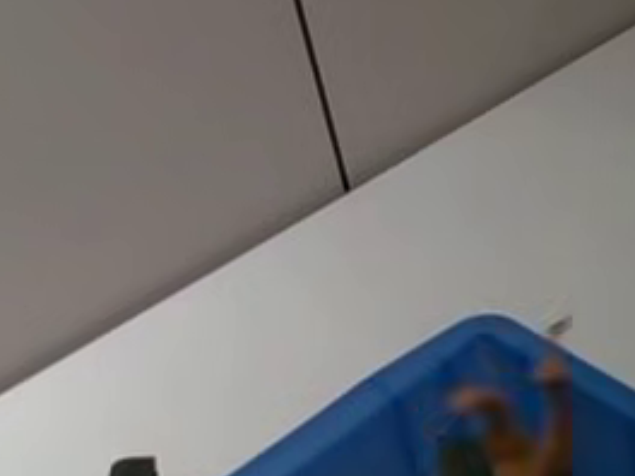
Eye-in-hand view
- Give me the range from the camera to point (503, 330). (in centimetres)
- The camera is 33.1 cm from point (503, 330).
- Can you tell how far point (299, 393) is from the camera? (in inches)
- Roughly 17.1 in from the viewpoint.
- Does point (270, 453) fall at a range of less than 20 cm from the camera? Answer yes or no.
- no
